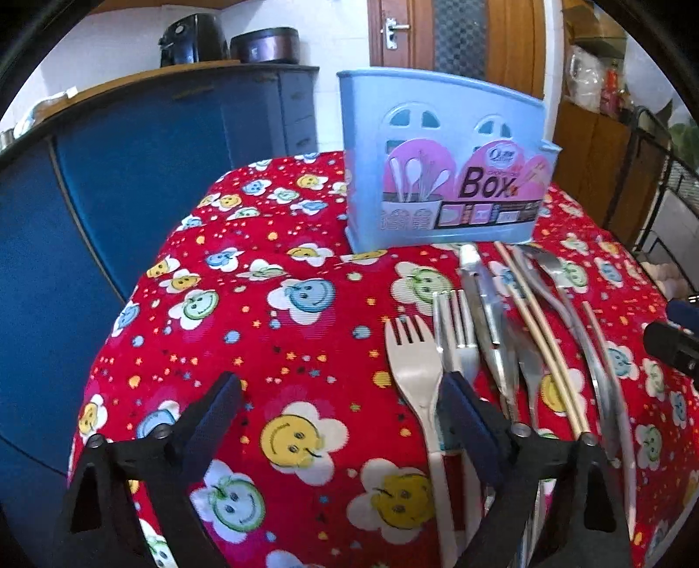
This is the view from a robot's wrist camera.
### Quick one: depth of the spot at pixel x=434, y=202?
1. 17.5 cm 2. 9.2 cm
1.

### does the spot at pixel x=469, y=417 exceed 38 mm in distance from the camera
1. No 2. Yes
2.

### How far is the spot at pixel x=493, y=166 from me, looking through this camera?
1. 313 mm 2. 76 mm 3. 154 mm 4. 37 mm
3.

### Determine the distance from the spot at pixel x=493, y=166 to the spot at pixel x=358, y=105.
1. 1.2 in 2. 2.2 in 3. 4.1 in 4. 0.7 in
3.

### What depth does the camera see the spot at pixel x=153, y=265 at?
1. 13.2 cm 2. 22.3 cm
2.

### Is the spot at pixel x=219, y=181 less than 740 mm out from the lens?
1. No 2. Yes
2.

